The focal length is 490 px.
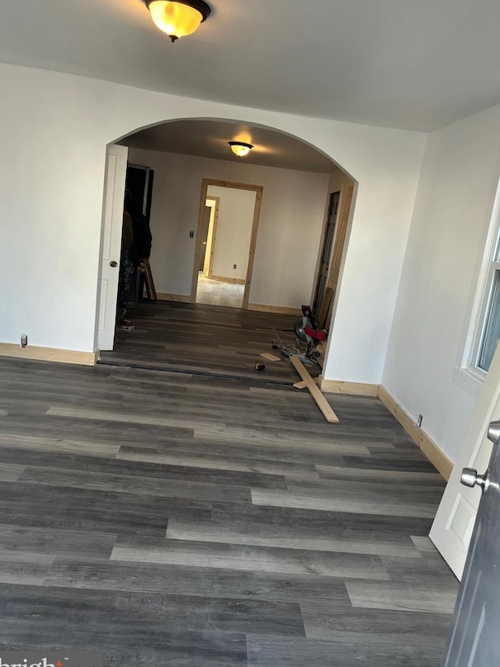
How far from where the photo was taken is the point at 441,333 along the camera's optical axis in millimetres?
3850

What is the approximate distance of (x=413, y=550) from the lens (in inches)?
101

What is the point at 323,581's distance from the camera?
224 centimetres

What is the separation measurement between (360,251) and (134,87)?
2.54 metres

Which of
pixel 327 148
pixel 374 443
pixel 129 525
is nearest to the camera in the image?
pixel 129 525

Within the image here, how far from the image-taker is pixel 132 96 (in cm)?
436

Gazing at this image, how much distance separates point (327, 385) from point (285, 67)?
2953mm

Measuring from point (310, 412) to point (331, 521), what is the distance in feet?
5.51

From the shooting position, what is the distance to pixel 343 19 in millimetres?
2437

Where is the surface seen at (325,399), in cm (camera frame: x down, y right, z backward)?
(63, 73, -476)

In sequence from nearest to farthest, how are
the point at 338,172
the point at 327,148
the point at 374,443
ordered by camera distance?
the point at 374,443, the point at 327,148, the point at 338,172

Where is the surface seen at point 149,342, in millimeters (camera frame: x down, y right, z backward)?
(106, -1216, -6002)

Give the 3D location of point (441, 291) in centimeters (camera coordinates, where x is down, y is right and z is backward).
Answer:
(-33, 152, -392)

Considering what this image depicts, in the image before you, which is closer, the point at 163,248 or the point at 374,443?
the point at 374,443

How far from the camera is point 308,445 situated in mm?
3690

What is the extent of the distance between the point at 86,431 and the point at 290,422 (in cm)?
162

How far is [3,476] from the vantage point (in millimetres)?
2731

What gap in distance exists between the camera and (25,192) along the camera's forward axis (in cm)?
449

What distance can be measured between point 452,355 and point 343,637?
2257 millimetres

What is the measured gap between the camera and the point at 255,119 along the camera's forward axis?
14.7 ft

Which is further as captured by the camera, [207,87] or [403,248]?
[403,248]

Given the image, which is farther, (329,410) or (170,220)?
(170,220)

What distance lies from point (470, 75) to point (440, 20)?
0.75 meters
